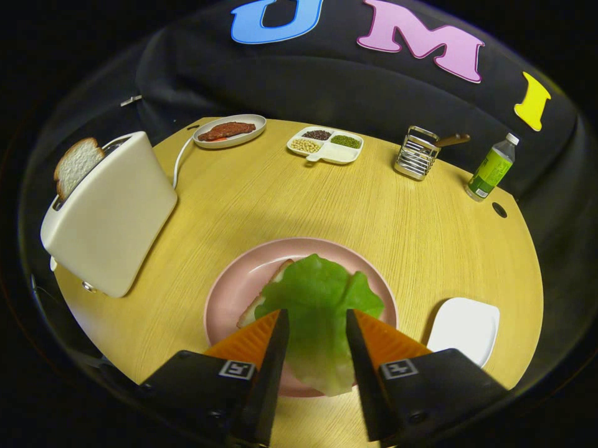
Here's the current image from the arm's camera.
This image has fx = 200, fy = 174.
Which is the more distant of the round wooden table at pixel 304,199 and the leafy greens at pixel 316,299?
The round wooden table.

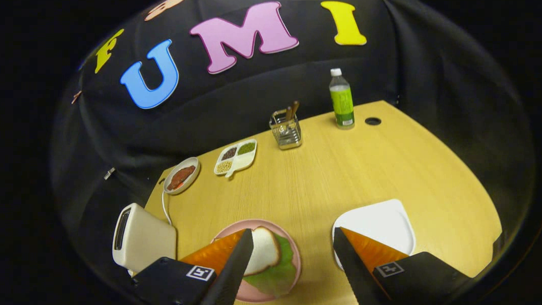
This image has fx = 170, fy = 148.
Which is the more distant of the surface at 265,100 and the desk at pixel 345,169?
The surface at 265,100.

